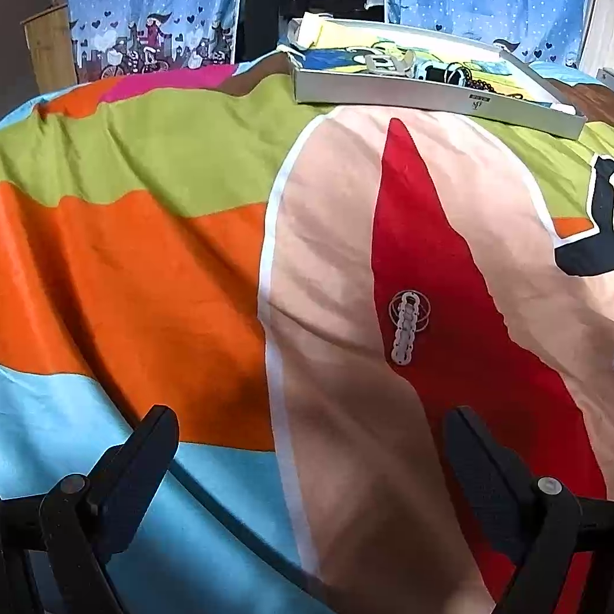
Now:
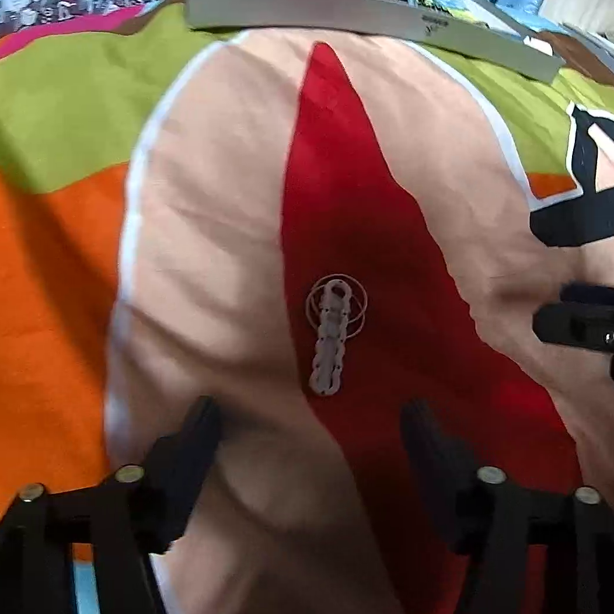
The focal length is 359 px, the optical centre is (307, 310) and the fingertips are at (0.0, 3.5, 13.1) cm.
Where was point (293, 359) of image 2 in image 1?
[381, 341]
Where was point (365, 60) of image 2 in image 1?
[428, 132]
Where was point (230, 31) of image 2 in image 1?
[327, 106]
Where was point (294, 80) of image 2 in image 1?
[377, 149]
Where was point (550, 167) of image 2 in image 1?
[572, 212]
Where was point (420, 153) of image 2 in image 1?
[469, 204]
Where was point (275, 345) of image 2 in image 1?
[368, 331]
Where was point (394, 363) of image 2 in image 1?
[448, 350]
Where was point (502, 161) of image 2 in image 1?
[532, 209]
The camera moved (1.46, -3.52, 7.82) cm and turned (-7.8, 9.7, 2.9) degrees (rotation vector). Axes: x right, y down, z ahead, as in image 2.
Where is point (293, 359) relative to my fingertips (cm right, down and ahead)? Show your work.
In image 1: (381, 341)
Lens distortion: small
Corrected for the turn = (381, 341) rotated by (7.8, -9.7, -2.9) degrees = (319, 290)
Parallax in y = 290 - 359 = -69 px
Pixels from centre = 290 - 310 = -20 px
Depth = (focal length · move down - pixels from centre · move ahead) / parallax = (359 · (-3.52) - (-20) · 7.82) / (-69) = (-1263.68 - (-156.4)) / (-69) = -1107.28 / (-69) = 16.0 cm
Right of the camera = (x - centre x) · depth / focal length = (293 - 307) · 16.0 / 359 = -0.6 cm
Down from the camera = (y - centre y) · depth / focal length = (359 - 310) · 16.0 / 359 = 2.2 cm
Offset = (right, down, depth) - fingertips = (-0.6, 2.2, 16.0) - (0.0, 3.5, 13.1) = (-0.6, -1.3, 2.9) cm
Would closing now pinch that exact spot? no
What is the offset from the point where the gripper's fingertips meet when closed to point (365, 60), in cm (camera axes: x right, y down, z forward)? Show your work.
In image 1: (428, 132)
Lens distortion: too large to triangulate
Depth ≈ 20.9 cm
Right of the camera ≈ 4.1 cm
Down from the camera ≈ -17.9 cm
Offset = (right, down, depth) - fingertips = (4.1, -17.9, 20.9) - (0.0, 3.5, 13.1) = (4.1, -21.4, 7.8) cm
Would closing now pinch that exact spot? no
